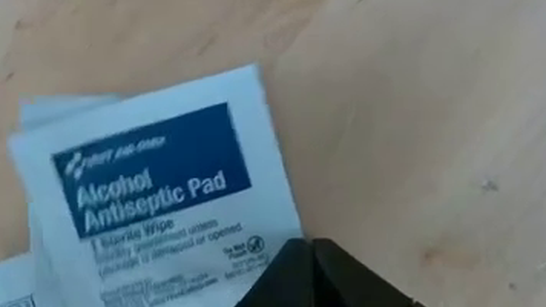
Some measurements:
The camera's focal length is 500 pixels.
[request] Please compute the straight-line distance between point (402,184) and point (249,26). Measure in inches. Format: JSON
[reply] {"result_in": 1.8}
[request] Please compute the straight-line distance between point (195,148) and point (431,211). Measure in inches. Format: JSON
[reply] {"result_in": 2.1}
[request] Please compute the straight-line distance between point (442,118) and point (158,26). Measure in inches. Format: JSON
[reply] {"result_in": 2.5}
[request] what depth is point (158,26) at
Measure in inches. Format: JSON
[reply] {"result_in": 4.2}
